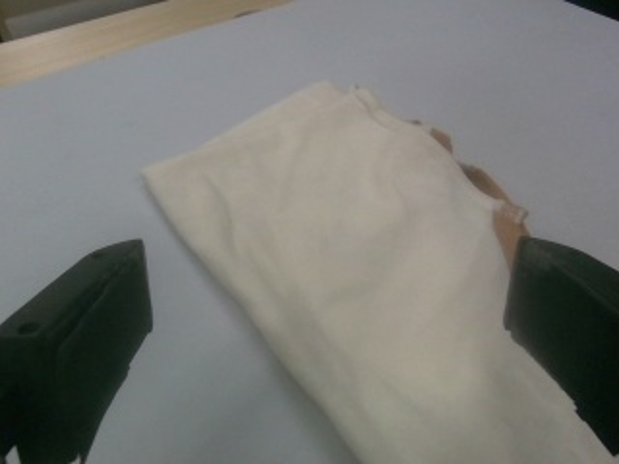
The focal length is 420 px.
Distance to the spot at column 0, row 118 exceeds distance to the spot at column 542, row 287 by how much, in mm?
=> around 149 millimeters
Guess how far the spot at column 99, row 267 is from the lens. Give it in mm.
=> around 79 millimeters
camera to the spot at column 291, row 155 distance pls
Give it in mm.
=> around 236 millimeters
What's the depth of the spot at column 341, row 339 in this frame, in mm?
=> around 173 millimeters
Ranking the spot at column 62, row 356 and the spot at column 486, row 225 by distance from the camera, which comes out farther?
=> the spot at column 486, row 225
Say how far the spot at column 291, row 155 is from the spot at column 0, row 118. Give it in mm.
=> around 172 millimeters
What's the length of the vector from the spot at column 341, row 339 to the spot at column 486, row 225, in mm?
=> around 92 millimeters
